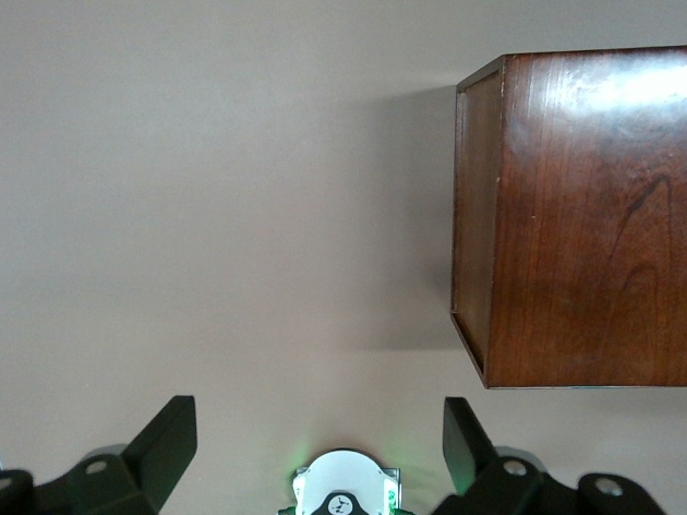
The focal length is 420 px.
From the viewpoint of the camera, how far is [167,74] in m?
0.608

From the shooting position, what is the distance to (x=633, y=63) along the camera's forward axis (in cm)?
38.0

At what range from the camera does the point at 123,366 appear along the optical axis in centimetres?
73.2

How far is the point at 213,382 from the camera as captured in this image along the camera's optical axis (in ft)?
2.396

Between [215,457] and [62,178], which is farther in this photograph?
[215,457]

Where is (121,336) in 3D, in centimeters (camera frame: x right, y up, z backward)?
(-37.8, -13.5, -71.7)

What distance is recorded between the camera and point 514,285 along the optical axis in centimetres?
43.7

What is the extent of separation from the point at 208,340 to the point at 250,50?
0.457 meters

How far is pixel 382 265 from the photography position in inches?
26.04

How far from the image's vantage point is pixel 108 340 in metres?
0.721

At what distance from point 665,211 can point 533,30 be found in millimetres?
311

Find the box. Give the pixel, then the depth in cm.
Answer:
[582, 212], 41.5 cm

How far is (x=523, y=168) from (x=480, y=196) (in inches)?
2.92

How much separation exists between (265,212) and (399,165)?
0.704ft

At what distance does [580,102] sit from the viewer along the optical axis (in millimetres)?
391

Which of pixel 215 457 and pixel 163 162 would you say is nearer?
pixel 163 162

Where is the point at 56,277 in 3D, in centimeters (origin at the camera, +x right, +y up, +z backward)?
(-47.6, -3.3, -69.7)
